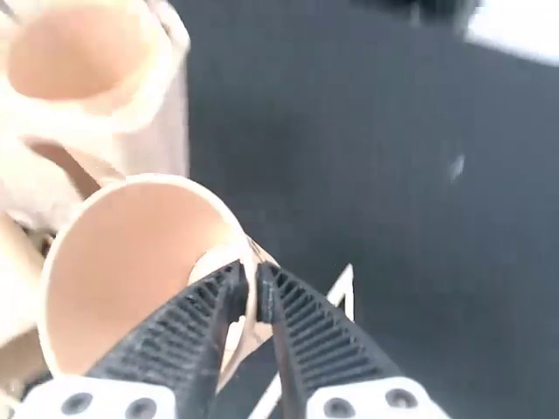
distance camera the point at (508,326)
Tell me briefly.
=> About 318 mm from the camera.
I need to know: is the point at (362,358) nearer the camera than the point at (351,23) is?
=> Yes
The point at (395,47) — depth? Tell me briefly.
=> Roughly 393 mm from the viewpoint.
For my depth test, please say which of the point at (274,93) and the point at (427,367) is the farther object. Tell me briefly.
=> The point at (274,93) sits farther back.
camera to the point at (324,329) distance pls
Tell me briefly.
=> Close to 100 mm.
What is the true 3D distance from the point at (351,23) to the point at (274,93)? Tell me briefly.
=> approx 116 mm
